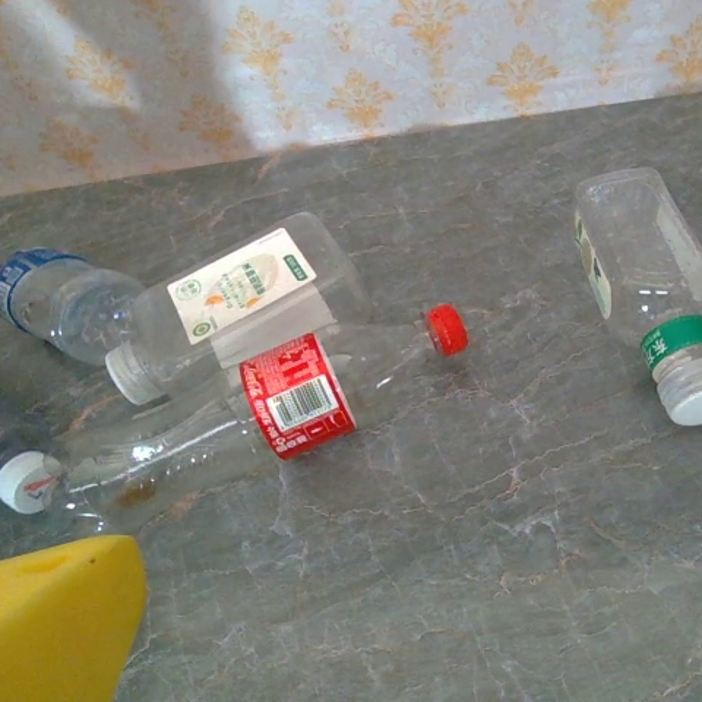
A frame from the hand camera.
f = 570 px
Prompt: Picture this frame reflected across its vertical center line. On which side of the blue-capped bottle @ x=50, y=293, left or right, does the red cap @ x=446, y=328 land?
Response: left

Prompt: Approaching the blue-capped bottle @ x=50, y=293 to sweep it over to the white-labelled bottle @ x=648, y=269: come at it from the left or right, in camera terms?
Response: left

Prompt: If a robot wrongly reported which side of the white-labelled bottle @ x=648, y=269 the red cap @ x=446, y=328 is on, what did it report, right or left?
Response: right

